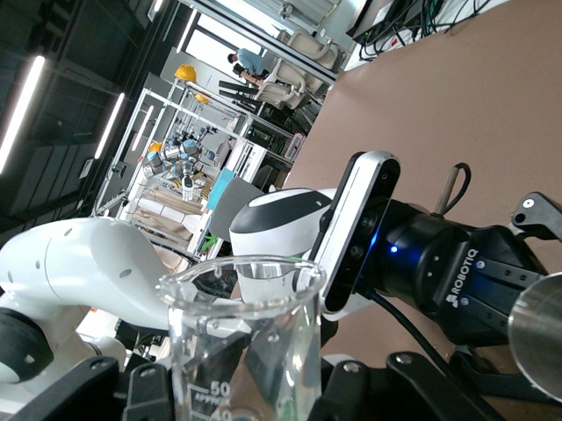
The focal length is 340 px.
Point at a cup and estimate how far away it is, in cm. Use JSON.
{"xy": [247, 350], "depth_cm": 9.0}
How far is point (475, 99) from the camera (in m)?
0.50
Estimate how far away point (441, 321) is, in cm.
20.1
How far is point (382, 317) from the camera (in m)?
0.49
